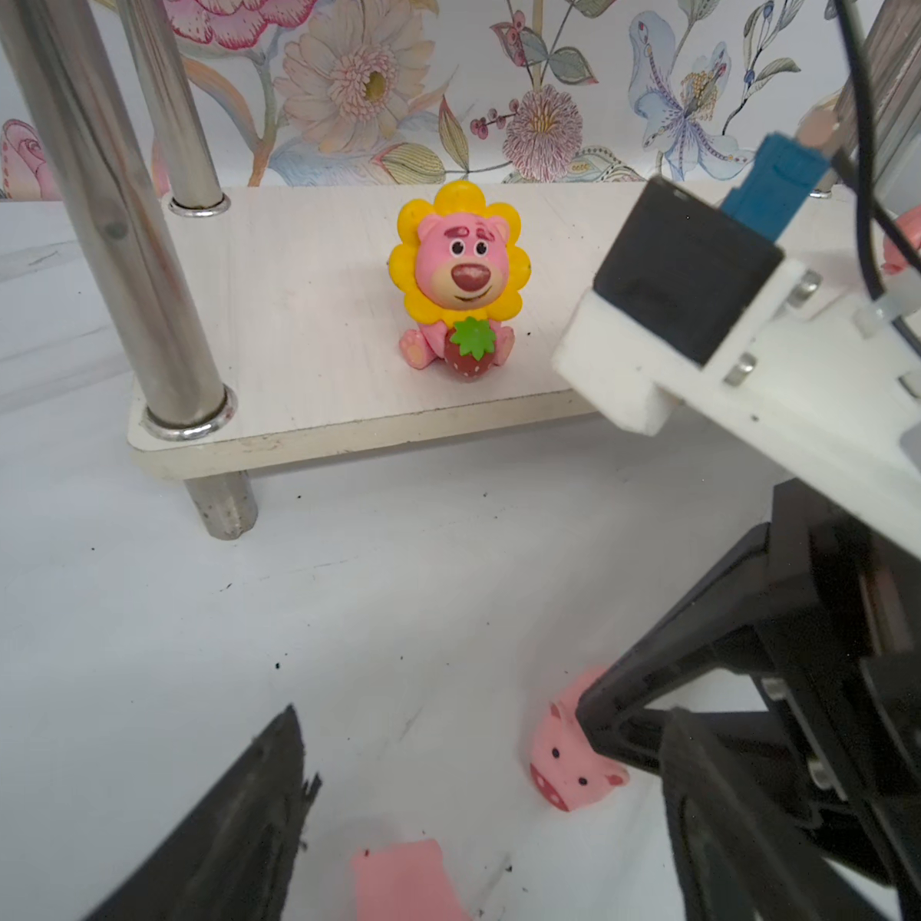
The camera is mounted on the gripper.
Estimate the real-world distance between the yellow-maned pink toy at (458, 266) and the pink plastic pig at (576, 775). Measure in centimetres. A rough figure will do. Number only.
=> 18
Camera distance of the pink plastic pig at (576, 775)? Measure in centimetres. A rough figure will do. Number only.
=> 18
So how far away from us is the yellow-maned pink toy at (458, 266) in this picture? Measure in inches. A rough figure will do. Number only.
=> 8
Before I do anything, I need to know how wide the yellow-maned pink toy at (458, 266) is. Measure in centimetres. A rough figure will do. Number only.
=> 5
